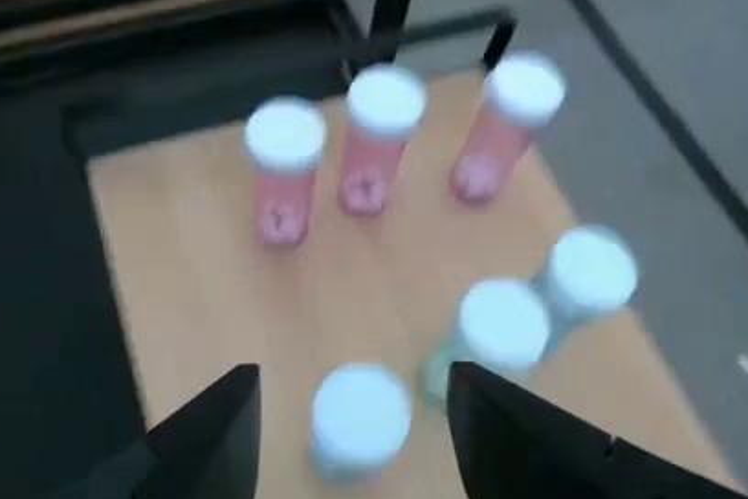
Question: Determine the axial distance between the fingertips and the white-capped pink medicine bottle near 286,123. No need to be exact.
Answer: 12 centimeters

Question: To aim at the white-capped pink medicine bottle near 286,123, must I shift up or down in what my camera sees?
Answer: up

